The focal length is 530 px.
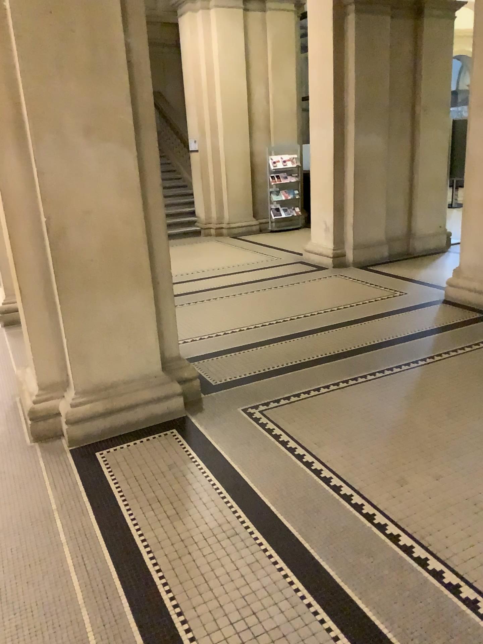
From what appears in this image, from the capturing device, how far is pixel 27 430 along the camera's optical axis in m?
3.24

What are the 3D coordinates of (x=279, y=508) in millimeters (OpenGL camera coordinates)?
(177, -882, -2436)

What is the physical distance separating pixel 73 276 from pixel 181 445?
44.2 inches

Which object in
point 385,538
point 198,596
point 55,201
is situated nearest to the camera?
point 198,596

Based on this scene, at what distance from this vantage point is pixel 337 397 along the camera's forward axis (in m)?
3.48

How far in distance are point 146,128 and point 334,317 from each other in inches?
104

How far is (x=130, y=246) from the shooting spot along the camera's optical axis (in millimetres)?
3068

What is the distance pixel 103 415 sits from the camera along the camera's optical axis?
3156 millimetres

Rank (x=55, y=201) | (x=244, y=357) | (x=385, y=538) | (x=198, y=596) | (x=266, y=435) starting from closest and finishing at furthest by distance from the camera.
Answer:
(x=198, y=596)
(x=385, y=538)
(x=55, y=201)
(x=266, y=435)
(x=244, y=357)

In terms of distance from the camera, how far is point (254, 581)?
203 cm

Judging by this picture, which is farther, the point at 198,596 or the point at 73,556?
the point at 73,556

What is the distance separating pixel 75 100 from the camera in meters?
2.75

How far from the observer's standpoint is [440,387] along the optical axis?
11.5ft

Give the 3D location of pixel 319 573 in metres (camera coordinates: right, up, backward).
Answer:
(0.30, -0.99, -2.04)

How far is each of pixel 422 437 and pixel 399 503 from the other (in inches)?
23.8

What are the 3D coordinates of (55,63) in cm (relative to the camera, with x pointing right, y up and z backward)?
(-92, 125, -266)

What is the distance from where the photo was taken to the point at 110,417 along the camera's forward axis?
3.16 m

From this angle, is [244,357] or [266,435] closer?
[266,435]

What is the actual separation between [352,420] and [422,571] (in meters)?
1.20

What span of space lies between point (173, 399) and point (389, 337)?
204 cm

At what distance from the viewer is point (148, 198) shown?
3035 mm

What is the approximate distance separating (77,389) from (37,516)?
33.4 inches

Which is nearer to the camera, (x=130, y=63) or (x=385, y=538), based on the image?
(x=385, y=538)
